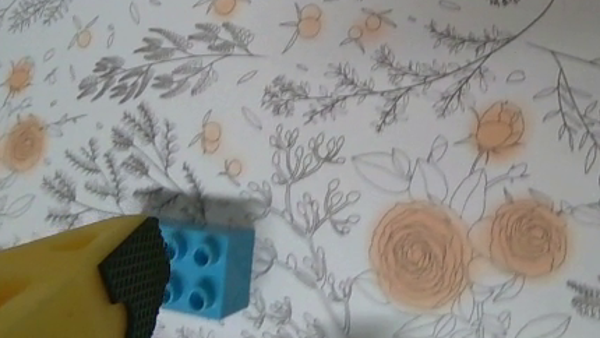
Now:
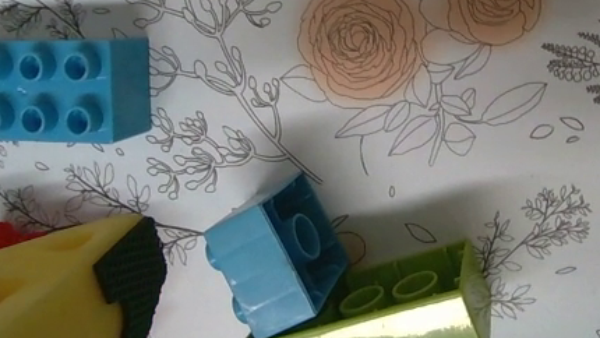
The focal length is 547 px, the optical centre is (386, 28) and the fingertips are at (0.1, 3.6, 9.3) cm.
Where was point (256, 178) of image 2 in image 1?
out of view
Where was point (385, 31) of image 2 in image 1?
[439, 252]
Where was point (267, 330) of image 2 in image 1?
out of view
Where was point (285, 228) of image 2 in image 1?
out of view
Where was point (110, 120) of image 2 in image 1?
[220, 300]
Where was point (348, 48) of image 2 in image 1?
[409, 261]
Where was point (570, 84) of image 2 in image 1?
[590, 320]
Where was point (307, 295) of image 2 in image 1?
out of view
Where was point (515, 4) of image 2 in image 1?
[545, 244]
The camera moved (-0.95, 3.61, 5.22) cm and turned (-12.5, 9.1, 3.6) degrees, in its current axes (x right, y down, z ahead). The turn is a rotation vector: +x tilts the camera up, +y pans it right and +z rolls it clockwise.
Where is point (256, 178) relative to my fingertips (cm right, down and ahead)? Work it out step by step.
Match in image 1: out of view, so can't triangulate
Depth by eye ≈ 17.3 cm
Right of the camera = (x - centre x) × depth / focal length = (256 - 386) × 17.3 / 547 = -4.1 cm
Down from the camera = (y - centre y) × depth / focal length = (178 - 28) × 17.3 / 547 = 4.7 cm
From the fingertips = (right, down, depth) - fingertips = (-4.1, 4.7, 17.3) - (0.1, 3.6, 9.3) = (-4.2, 1.1, 8.0) cm
Between the fingers? no
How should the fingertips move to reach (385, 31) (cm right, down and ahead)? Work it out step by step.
Match in image 1: (439, 252)
Lens distortion: small
Corrected for the turn = (439, 252) rotated by (12.5, -9.1, -3.6) degrees = (361, 121)
Shift in y = 121 - 31 = 90 px
Pixels from centre = 121 - 28 = 93 px
Depth = (focal length × move down - pixels from centre × move ahead) / shift = (547 × 3.61 - 93 × 5.22) / 90 = (1974.67 - 485.46) / 90 = 1489.21 / 90 = 16.5 cm
Right of the camera = (x - centre x) × depth / focal length = (385 - 386) × 16.5 / 547 = 0.0 cm
Down from the camera = (y - centre y) × depth / focal length = (31 - 28) × 16.5 / 547 = 0.1 cm
From the fingertips = (right, down, depth) - fingertips = (0.0, 0.1, 16.5) - (0.1, 3.6, 9.3) = (-0.1, -3.5, 7.2) cm
Between the fingers? no
